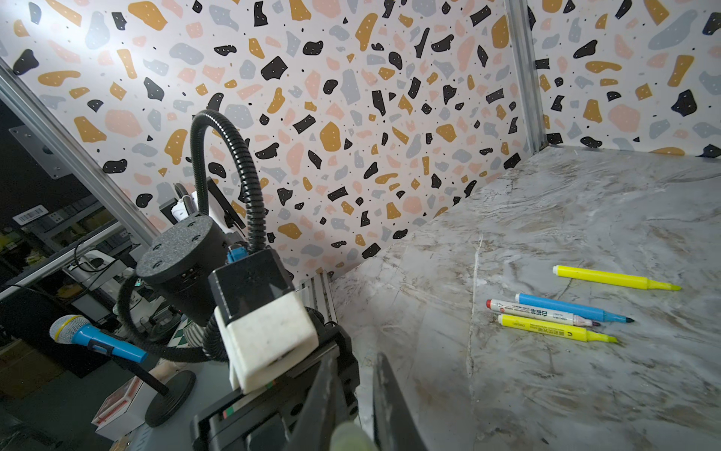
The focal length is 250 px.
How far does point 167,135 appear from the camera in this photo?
0.559 meters

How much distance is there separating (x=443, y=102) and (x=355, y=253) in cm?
45.7

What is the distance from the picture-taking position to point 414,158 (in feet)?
2.312

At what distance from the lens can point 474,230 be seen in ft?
1.883

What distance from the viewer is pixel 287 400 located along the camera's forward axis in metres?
0.143

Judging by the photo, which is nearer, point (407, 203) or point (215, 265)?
point (215, 265)

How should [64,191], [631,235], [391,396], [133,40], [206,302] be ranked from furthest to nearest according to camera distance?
[64,191]
[133,40]
[631,235]
[206,302]
[391,396]

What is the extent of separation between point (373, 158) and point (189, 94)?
44.2cm

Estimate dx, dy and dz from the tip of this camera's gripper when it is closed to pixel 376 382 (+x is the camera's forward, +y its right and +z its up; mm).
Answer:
(-18, 7, 6)

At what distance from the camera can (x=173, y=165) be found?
0.578 m

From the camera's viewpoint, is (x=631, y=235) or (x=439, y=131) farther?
(x=439, y=131)

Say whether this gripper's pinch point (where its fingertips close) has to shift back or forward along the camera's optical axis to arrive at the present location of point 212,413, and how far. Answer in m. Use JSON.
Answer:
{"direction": "forward", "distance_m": 0.045}

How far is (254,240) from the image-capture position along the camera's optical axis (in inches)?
4.90

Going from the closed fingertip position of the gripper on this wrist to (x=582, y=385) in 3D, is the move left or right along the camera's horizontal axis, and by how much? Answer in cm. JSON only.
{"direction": "right", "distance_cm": 25.7}

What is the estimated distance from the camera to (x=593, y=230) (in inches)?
16.98

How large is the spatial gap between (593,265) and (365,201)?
481 millimetres

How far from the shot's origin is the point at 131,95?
1.718 ft

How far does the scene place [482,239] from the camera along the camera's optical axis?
0.538 metres

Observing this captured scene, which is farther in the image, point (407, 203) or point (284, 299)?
point (407, 203)

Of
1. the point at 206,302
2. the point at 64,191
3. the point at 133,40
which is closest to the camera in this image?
the point at 206,302

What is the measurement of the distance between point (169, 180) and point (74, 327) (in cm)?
32.0

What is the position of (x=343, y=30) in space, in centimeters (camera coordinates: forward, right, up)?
(58.1, -2.8, 41.4)

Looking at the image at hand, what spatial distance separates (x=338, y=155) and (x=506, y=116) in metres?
0.495

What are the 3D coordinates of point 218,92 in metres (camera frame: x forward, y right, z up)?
(0.561, -0.303, 0.271)

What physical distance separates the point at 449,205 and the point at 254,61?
62.2cm

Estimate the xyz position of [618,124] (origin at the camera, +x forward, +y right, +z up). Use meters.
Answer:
(0.560, 0.585, 0.205)

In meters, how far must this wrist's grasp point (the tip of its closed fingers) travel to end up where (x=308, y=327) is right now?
0.023
